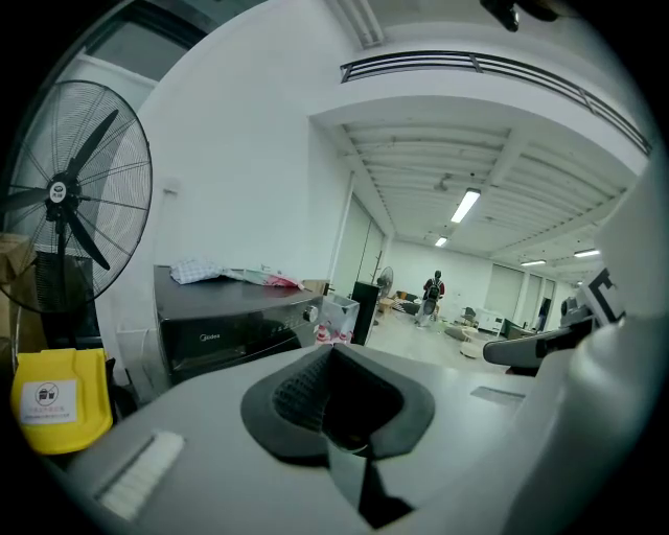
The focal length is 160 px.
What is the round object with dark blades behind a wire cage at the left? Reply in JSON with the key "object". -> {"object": "fan"}
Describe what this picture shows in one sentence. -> A fisheye view of a large white indoor room with ceiling lights, a big black fan, a yellow bin and a dark appliance on the left, and part of a grey and black gripper in the foreground.
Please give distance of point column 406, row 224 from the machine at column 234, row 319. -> ~4.6 m
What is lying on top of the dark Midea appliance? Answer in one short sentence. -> Some crumpled, patterned cloths are lying on top of it.
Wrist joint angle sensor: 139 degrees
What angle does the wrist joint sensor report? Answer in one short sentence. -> The wrist joint sensor reports 139 degrees.
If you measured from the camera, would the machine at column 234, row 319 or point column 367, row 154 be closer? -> the machine at column 234, row 319
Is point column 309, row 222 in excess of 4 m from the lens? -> no
